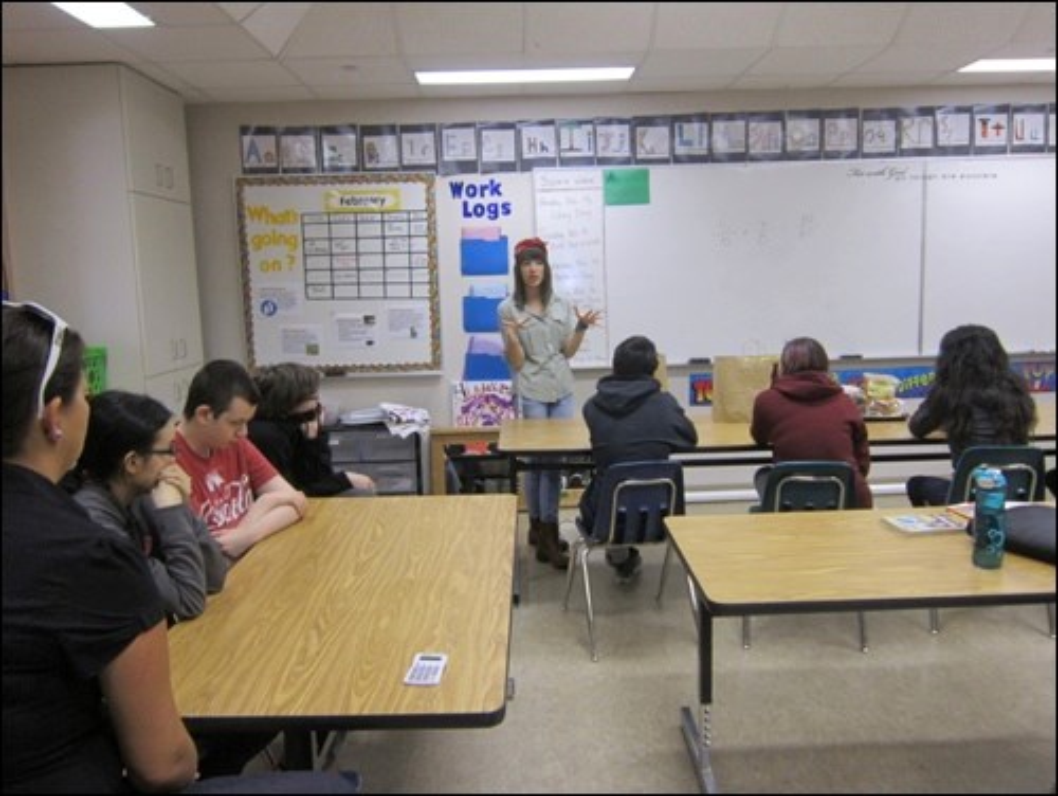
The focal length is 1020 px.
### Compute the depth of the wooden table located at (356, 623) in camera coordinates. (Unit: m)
2.47 meters

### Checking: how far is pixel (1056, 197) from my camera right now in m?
1.46 meters

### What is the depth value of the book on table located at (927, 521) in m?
2.89 meters

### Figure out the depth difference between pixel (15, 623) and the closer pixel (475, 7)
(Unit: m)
0.34 meters

